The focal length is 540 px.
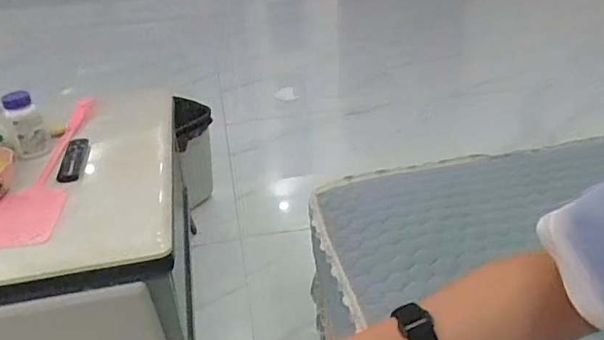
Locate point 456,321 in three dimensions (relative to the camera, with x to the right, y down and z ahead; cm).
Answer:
(12.7, 12.4, 44.4)

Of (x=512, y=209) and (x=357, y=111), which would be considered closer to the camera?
(x=512, y=209)

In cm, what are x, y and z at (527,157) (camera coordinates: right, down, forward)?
(39.4, -2.2, 94.6)

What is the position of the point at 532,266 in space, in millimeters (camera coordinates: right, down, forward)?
(188, 79, 445)

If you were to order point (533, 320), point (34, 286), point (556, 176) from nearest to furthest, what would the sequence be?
point (533, 320) < point (34, 286) < point (556, 176)

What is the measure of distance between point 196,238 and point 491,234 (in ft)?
3.25

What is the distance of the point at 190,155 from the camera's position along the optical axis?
1585 mm

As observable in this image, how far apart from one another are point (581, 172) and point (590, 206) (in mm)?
530

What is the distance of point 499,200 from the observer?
0.83 metres

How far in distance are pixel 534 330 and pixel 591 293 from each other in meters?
0.07

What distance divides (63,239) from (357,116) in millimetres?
1455

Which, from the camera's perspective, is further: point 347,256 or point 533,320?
point 347,256

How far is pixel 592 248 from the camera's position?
1.227 ft

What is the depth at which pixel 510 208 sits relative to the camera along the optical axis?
81.5 centimetres

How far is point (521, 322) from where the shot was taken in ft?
1.44

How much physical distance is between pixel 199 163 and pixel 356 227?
91.1cm

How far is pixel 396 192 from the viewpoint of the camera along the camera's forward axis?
88.9 centimetres

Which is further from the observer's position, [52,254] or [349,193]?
[349,193]

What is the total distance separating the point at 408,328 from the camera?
1.454 feet

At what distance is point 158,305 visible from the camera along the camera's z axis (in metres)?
0.85

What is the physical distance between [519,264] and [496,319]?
49 millimetres

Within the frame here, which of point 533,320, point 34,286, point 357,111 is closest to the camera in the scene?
point 533,320

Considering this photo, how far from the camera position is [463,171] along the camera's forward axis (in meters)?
0.93
